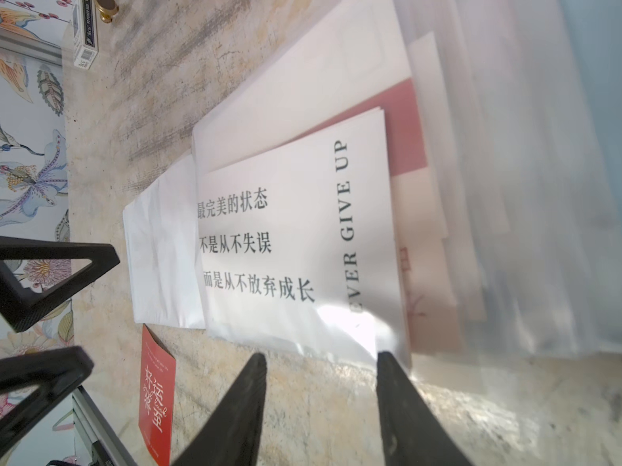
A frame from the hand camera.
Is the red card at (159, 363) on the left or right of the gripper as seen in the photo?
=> Pretty sure it's left.
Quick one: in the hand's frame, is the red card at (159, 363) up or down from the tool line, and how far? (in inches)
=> Go 7.5 in down.
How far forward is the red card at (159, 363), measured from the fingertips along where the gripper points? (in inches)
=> Something like 5.7 in.
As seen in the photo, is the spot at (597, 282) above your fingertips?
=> Yes.
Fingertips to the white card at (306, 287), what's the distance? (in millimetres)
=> About 36 mm from the white card at (306, 287).
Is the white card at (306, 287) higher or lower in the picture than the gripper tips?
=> In the picture, the white card at (306, 287) appears higher than the gripper tips.
